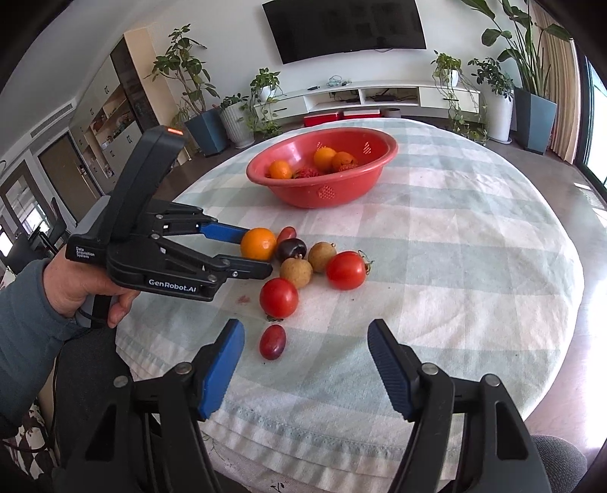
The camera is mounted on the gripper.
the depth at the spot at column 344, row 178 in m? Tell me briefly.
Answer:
Roughly 0.205 meters from the viewpoint.
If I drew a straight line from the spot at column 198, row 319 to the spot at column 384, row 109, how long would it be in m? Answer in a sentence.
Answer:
It's about 2.196 meters.
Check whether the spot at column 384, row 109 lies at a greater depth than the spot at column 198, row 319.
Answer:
yes
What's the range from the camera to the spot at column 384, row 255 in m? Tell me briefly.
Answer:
Roughly 0.206 meters.
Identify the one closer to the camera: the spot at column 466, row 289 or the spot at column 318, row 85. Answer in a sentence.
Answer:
Pretty sure it's the spot at column 466, row 289.
